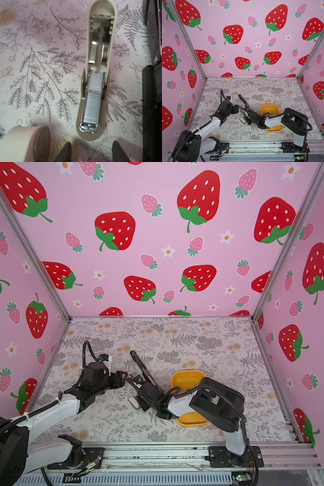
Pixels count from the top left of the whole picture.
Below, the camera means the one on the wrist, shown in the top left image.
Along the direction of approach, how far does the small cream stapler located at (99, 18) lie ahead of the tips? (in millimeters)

29 mm

